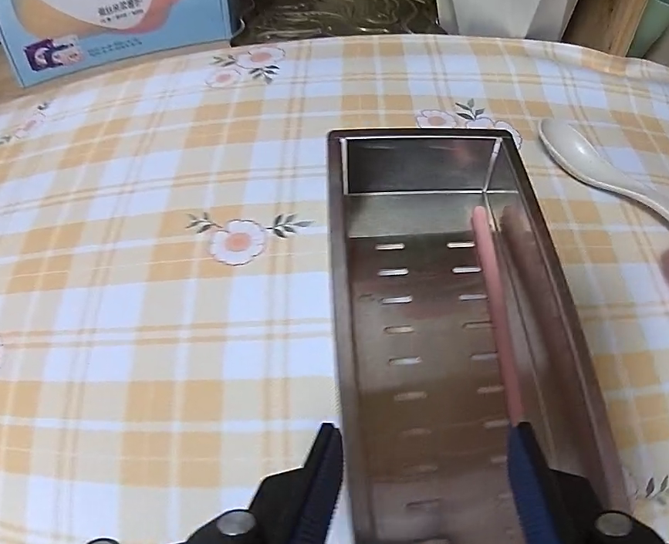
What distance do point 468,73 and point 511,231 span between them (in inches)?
7.04

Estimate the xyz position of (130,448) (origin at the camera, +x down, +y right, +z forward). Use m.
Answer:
(0.076, -0.095, 0.190)

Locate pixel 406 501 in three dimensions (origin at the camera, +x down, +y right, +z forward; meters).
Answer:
(0.091, 0.026, 0.171)

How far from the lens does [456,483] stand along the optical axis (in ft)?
0.569

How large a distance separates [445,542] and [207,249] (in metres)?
0.183

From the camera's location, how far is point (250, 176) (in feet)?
0.918

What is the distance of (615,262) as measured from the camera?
0.233 m

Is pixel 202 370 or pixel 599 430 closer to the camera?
pixel 599 430

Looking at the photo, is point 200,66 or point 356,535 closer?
point 356,535

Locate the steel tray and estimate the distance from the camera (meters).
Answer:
[575, 343], 0.163 meters

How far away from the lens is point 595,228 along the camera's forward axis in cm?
24.8

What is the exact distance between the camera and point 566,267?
233mm

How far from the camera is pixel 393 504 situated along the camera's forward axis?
0.171m

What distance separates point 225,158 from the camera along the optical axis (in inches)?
11.44

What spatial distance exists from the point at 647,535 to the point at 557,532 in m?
0.017

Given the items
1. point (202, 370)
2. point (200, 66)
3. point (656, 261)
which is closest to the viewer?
point (202, 370)

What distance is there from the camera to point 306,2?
484mm

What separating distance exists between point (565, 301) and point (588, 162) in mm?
139
